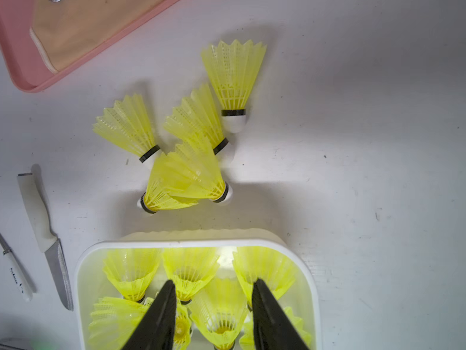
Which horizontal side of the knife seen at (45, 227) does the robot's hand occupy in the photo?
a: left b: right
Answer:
b
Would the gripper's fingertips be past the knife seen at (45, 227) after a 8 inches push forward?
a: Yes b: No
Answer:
a
